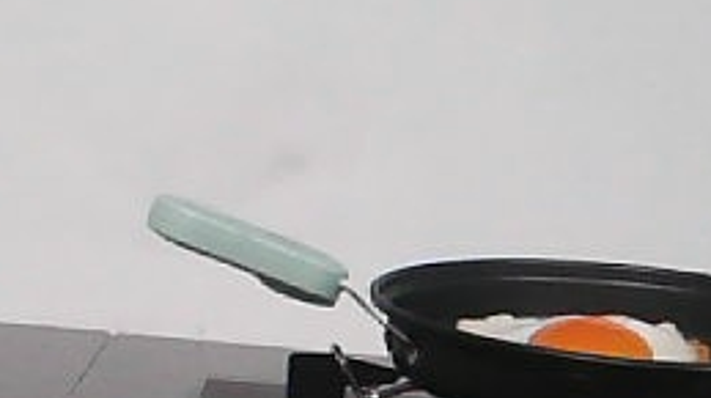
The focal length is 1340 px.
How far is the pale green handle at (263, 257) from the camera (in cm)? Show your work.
Physical size ≈ 6.5 cm
Edges: (149, 211), (345, 290)
Size in pixels = √((345 - 149)² + (290 - 211)²) = 211 px
Distance = focal length · physical size / size in pixels = 1340 · 6.5 / 211 = 41.3 cm
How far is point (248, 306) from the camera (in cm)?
74.4
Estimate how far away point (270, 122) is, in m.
0.715
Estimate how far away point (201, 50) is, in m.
0.705
